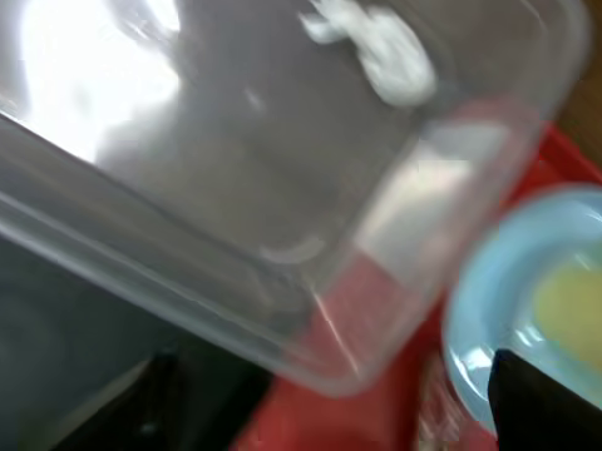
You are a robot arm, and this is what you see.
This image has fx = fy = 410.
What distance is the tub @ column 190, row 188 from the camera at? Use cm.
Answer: 23.9 cm
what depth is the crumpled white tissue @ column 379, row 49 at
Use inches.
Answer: 8.5 in
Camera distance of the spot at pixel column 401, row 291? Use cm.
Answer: 16.6 cm
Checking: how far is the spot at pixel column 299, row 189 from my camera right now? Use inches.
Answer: 9.7 in
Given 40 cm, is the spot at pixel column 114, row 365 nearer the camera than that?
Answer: Yes
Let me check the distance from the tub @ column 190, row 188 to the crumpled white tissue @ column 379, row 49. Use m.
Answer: 0.130 m
